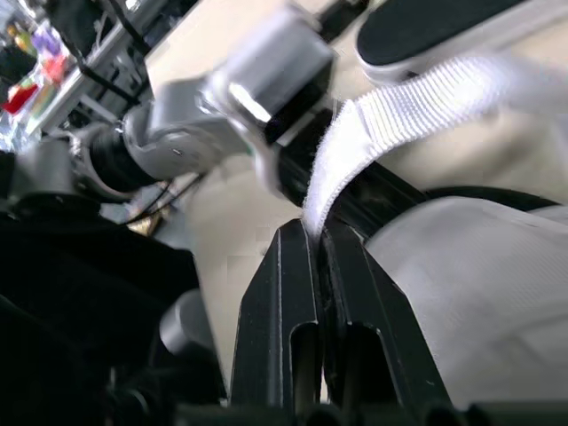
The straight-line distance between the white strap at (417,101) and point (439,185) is 0.13 m.
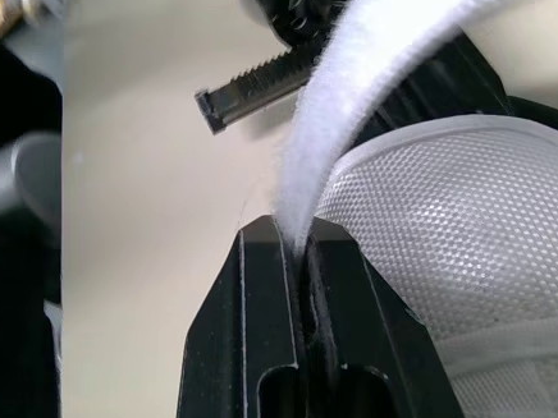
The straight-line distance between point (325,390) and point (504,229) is 0.05 m.
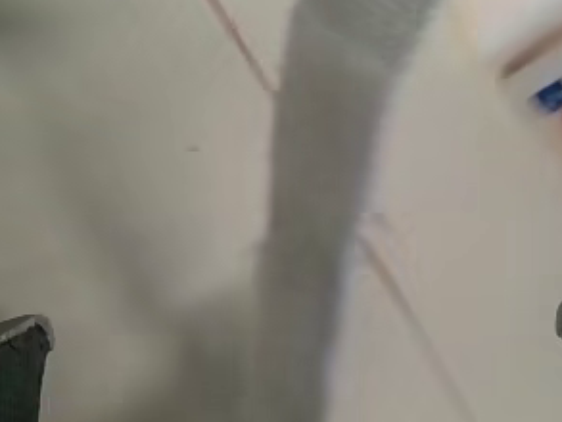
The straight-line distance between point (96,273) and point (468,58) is 0.31 m.
